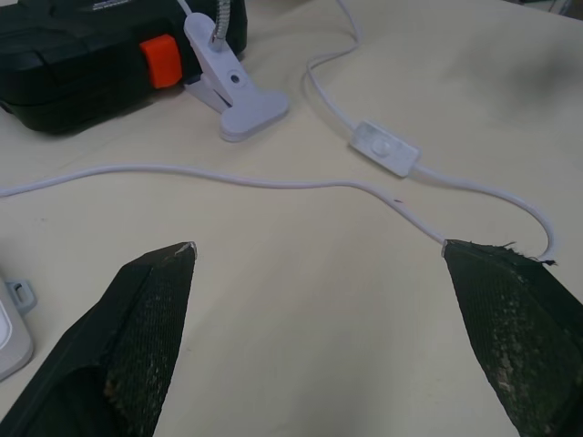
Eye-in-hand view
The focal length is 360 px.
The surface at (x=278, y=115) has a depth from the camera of 12.4 inches.
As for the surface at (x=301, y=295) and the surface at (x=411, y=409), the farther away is the surface at (x=301, y=295).
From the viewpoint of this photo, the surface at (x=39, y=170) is 10.8 inches away.
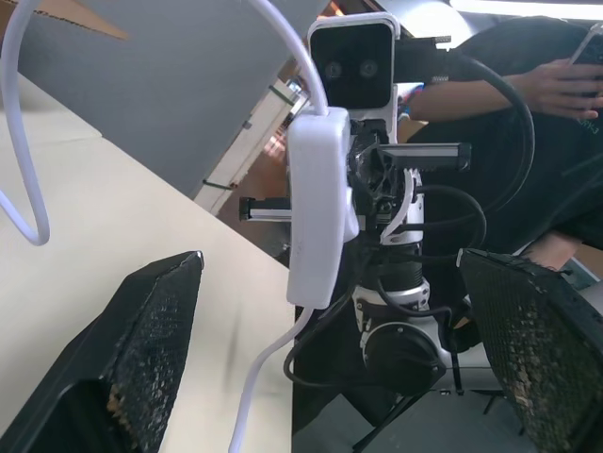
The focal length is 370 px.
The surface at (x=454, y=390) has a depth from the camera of 13.4 inches.
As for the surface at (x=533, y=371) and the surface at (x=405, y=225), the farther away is the surface at (x=405, y=225).
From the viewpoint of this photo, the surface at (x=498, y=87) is 8.4 inches away.
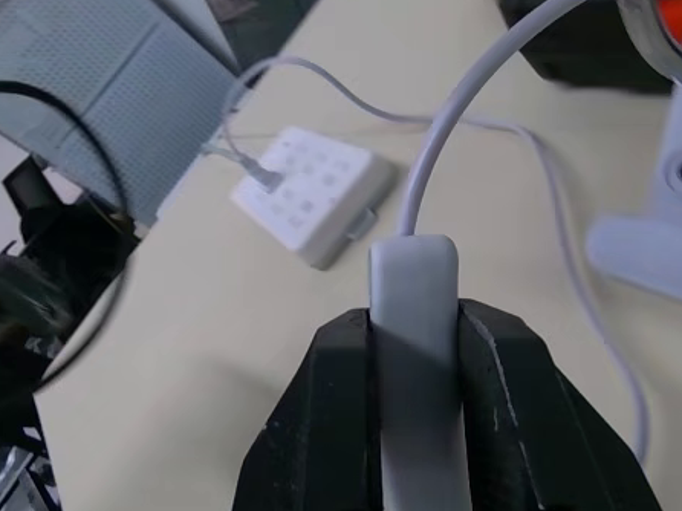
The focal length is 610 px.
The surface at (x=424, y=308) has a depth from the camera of 3.6 inches.
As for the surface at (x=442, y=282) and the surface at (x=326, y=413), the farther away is the surface at (x=442, y=282).
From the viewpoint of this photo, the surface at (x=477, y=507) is 3.0 inches away.
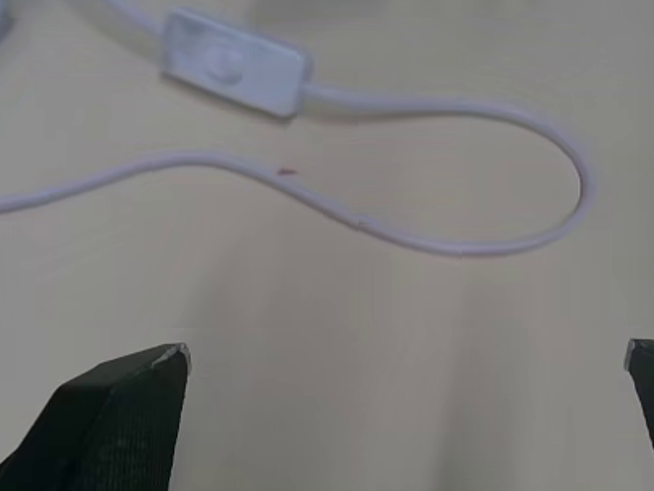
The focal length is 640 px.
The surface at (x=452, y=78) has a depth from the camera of 10.4 inches.
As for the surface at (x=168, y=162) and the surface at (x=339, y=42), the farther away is the surface at (x=339, y=42).
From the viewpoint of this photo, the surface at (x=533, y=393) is 7.2 inches away.
